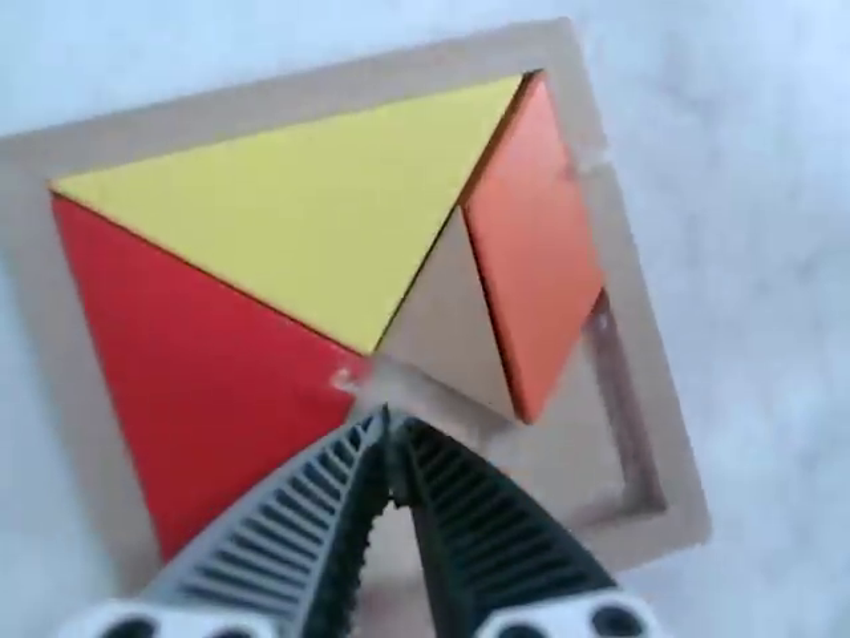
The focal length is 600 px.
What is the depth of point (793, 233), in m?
0.146
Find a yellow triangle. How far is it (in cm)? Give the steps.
Location: (314, 215)
Edges: (284, 127), (331, 336)
Span in the image = √((331 - 284)² + (336 - 127)²) = 214 px
Physical span ≈ 4.1 cm
Depth = focal length · physical span / span in the image = 600 · 4.1 / 214 = 11.5 cm
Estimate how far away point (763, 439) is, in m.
0.145
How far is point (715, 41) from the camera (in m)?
0.142
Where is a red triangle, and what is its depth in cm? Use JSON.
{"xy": [222, 391], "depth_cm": 11.5}
